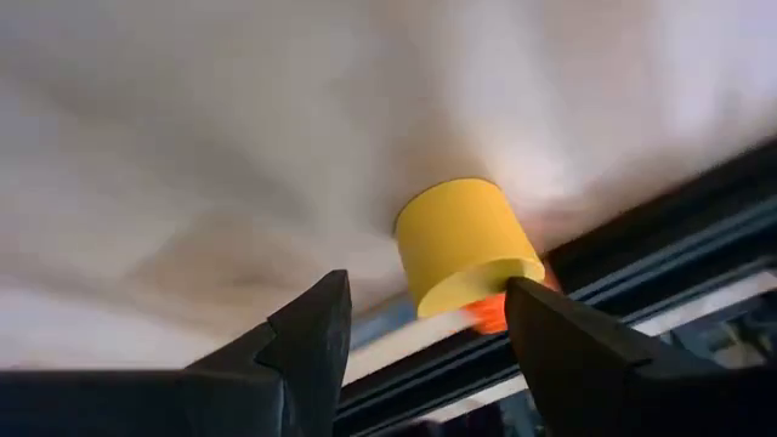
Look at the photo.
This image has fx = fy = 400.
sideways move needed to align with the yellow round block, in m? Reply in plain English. It's 0.008 metres right.
